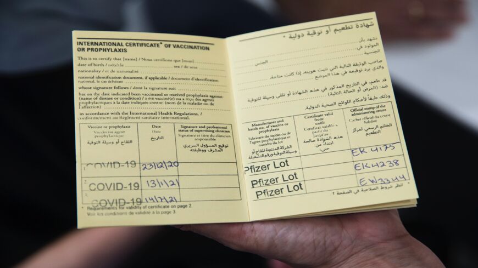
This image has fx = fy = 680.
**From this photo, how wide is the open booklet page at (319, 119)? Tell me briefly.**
Maybe 10.8cm.

